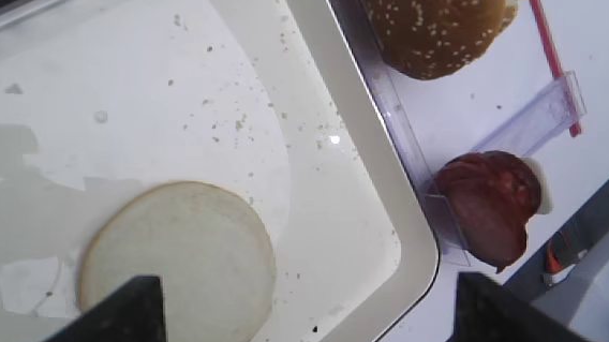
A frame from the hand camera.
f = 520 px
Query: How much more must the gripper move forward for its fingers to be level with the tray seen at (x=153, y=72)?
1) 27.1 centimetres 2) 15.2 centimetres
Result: 2
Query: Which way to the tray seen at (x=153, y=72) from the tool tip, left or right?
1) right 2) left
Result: 2
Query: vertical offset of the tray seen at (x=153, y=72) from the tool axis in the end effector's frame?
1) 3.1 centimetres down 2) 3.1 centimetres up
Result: 2
